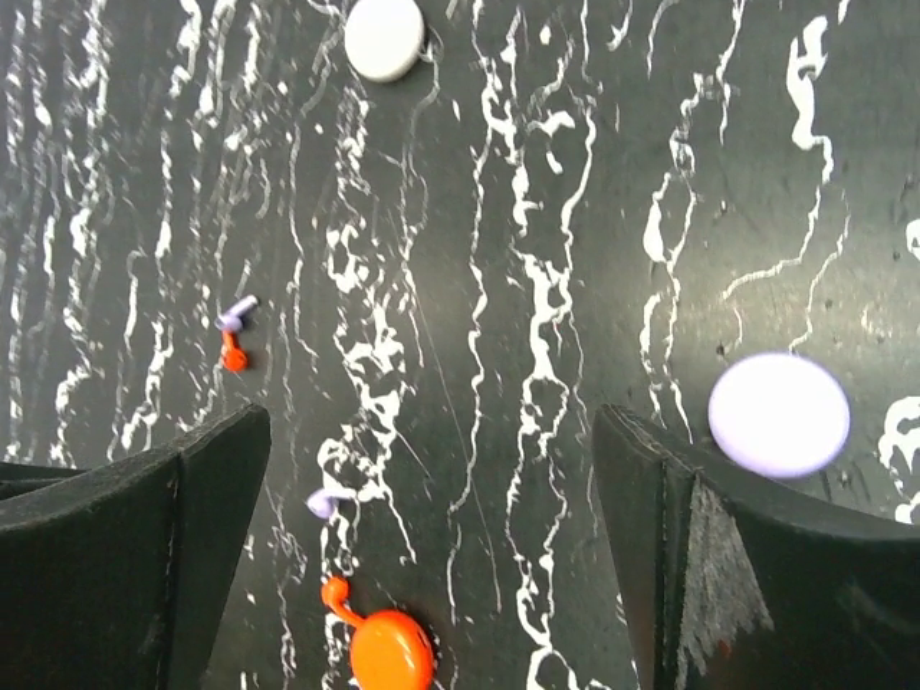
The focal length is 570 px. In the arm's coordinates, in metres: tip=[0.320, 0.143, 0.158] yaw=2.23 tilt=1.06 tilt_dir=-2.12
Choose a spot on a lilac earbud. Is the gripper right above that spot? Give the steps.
Lilac earbud: at (227, 322)
Where the gripper would land: (592, 404)
Offset right in the picture ≈ -0.245 m
Offset up in the picture ≈ 0.052 m
Picture right, in the arm's axes = (cos(yaw), sin(yaw)) = (cos(2.23), sin(2.23)) = (-0.612, 0.790)
Picture up, in the arm's axes = (-sin(yaw), cos(yaw)) = (-0.790, -0.612)
Move = offset right × picture right + offset up × picture up = -0.245 × (-0.612, 0.790) + 0.052 × (-0.790, -0.612) = (0.109, -0.225) m
Target = tip + move = (0.320, 0.143) + (0.109, -0.225) = (0.429, -0.082) m
Distance to move = √(0.109² + (-0.225)²) = 0.250 m
Lined up (within 0.02 m)? 0.250 ≥ 0.02, so no
